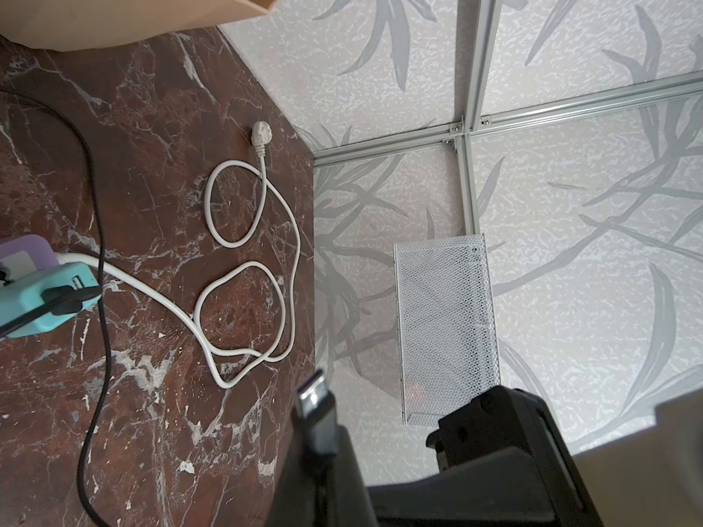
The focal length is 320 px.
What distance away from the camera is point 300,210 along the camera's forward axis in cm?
72.1

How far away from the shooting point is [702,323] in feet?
2.143

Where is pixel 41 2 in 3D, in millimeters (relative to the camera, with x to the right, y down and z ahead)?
(-180, -142, 169)

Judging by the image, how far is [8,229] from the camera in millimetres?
201

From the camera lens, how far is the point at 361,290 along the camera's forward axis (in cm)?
82.2

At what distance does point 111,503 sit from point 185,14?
36.0 cm

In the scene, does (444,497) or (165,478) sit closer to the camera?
(444,497)

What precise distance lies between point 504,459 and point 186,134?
42.5cm

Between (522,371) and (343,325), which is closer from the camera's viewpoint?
(522,371)

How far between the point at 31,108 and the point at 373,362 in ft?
2.366

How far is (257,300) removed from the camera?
1.695 ft

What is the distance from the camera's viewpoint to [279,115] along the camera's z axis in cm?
64.5

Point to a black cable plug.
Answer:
(312,397)

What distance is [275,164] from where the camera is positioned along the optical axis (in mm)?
614

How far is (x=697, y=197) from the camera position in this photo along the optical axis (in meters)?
0.686

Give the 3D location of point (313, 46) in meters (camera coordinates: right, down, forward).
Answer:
(-0.069, -0.359, 0.560)

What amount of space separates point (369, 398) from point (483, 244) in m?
0.418

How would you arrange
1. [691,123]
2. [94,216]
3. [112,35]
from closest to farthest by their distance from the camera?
1. [112,35]
2. [94,216]
3. [691,123]
